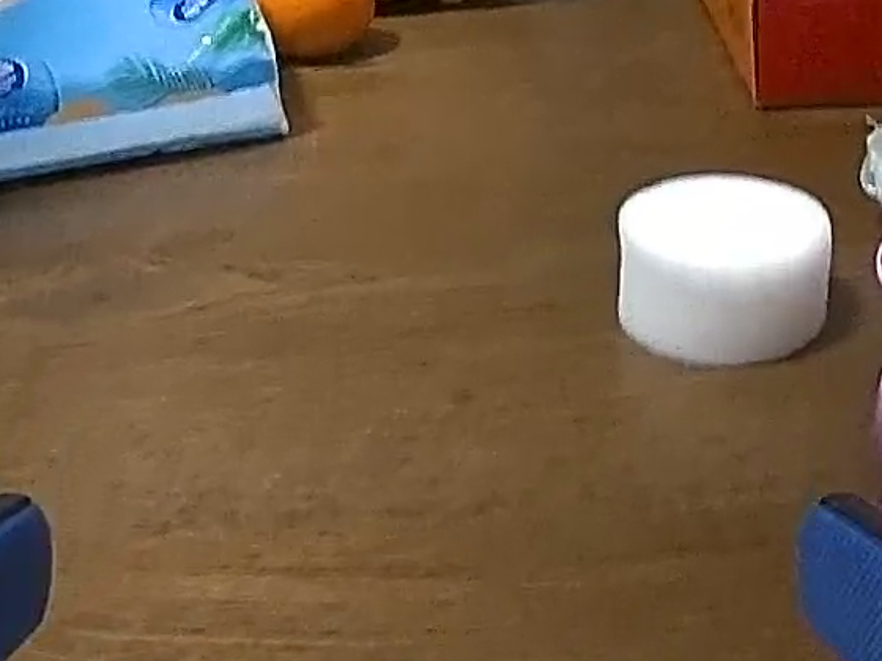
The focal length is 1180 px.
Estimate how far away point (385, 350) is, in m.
0.335
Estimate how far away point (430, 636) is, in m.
0.230
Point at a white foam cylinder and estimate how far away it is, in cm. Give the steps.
Pixel: (718, 260)
Edges: (621, 270), (829, 270)
Size in the image = 829 - 621 = 208 px
Physical size ≈ 5.7 cm
Depth = focal length × physical size / size in the image = 1180 × 5.7 / 208 = 32.3 cm
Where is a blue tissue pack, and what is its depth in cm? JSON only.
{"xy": [140, 62], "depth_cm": 46.2}
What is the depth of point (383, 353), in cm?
33.3
